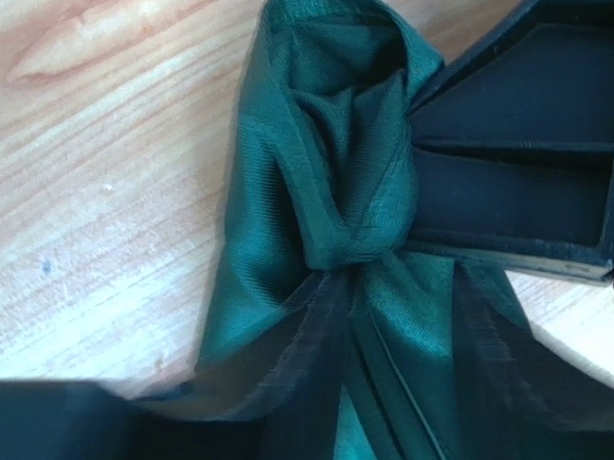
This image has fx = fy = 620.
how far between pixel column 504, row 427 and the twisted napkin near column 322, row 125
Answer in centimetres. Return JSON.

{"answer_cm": 10.3}

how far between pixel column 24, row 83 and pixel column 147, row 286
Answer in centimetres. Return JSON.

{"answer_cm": 6.0}

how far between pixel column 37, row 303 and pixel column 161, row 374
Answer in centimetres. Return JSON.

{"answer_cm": 3.7}

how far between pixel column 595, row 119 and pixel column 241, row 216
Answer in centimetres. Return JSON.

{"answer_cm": 8.7}

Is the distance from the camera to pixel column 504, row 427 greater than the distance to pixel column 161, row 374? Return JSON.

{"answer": false}

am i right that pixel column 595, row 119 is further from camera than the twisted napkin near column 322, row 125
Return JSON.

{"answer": false}

